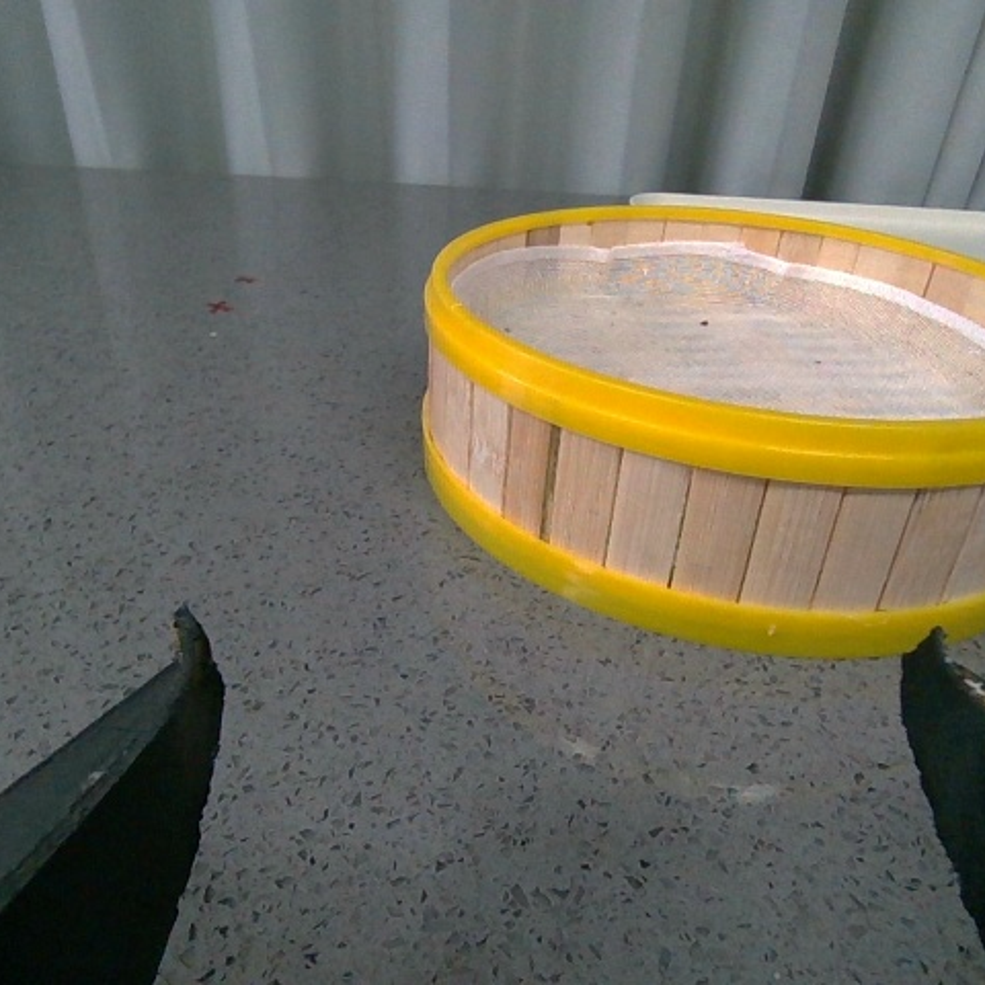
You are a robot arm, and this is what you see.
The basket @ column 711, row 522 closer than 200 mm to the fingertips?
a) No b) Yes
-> b)
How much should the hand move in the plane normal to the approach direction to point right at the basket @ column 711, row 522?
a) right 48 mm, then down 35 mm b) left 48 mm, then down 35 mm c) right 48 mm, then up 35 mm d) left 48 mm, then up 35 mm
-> a)
